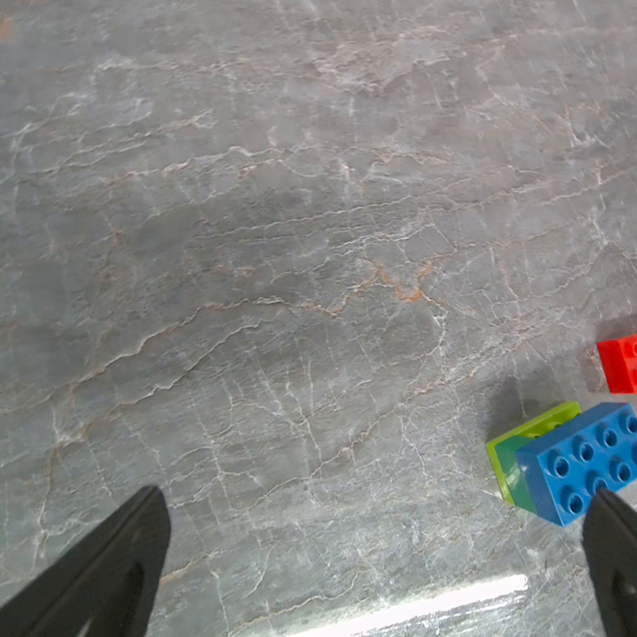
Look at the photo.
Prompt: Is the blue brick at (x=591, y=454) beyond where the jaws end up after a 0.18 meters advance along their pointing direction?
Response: no

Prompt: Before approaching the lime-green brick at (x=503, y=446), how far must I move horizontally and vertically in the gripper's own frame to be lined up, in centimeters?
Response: It's 7.2 centimeters right and 9.0 centimeters down in the gripper's frame.

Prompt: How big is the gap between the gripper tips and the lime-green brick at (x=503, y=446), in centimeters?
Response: Something like 15.4 centimeters.

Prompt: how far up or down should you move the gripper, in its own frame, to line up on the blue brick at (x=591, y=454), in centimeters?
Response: For the arm to point straight at the blue brick at (x=591, y=454), its up/down shift in the gripper's own frame is 7.5 centimeters down.

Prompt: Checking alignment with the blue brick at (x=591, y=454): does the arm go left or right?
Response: For the blue brick at (x=591, y=454), it's right.

